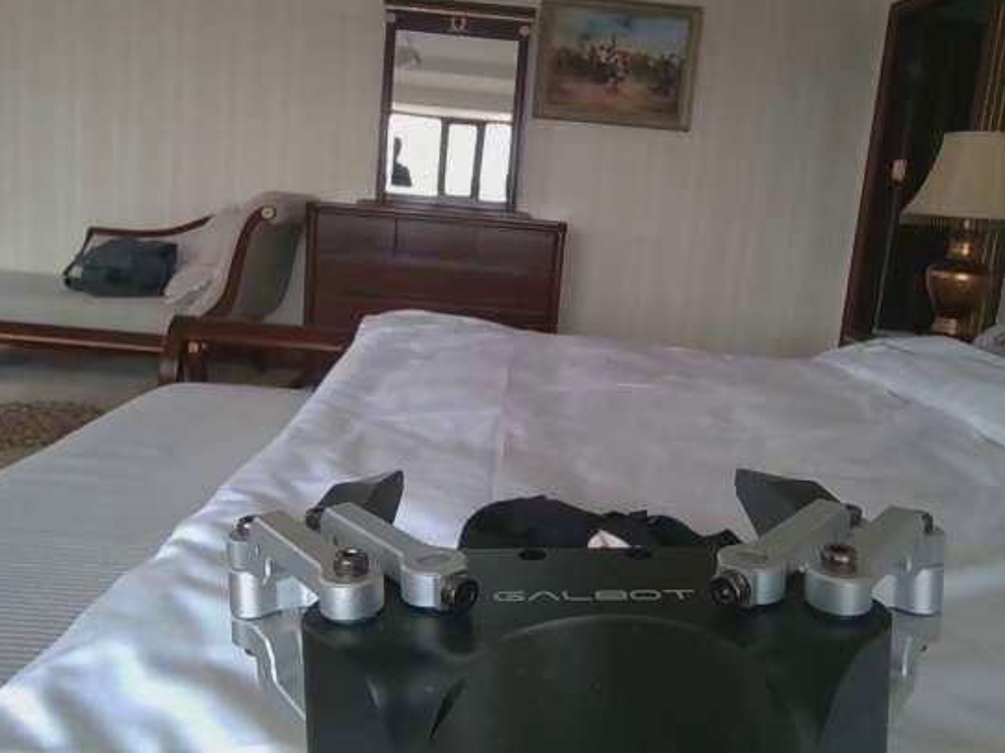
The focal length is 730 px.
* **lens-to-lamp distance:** 8 feet
